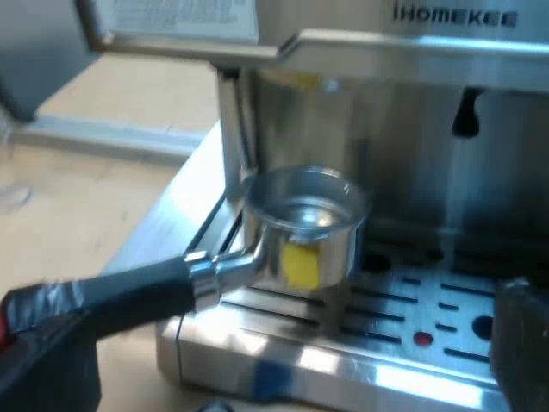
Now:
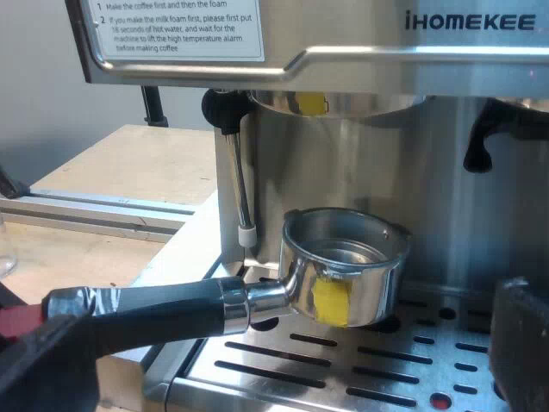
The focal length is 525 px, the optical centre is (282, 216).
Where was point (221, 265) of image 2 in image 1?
[225, 201]
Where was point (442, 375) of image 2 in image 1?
[426, 314]
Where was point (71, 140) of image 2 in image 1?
[75, 48]
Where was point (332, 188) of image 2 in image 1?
[331, 135]
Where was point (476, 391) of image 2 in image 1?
[456, 330]
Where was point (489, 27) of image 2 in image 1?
[474, 21]
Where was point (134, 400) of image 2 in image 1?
[149, 326]
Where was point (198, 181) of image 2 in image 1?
[204, 106]
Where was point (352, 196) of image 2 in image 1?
[351, 144]
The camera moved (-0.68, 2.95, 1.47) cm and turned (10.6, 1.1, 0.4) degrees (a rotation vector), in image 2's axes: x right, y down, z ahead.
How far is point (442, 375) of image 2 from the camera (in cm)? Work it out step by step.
Same point in image 1: (426, 314)
Lens distortion: small
Without the rotation = (426, 314) rotated by (-10.6, -1.1, -0.4) degrees = (424, 417)
Shift in y = 417 - 375 = 42 px
Pixels from centre = 417 - 216 = 201 px
Depth = (focal length * move down - pixels from centre * move ahead) / shift = (525 * 2.95 - 201 * 1.47) / 42 = (1548.75 - 295.47) / 42 = 1253.28 / 42 = 29.8 cm
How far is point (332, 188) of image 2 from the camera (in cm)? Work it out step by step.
Same point in image 1: (331, 135)
Lens distortion: small
Without the rotation = (331, 135) rotated by (-10.6, -1.1, -0.4) degrees = (320, 233)
Shift in y = 233 - 188 = 45 px
Pixels from centre = 233 - 216 = 17 px
Depth = (focal length * move down - pixels from centre * move ahead) / shift = (525 * 2.95 - 17 * 1.47) / 45 = (1548.75 - 24.99) / 45 = 1523.76 / 45 = 33.9 cm
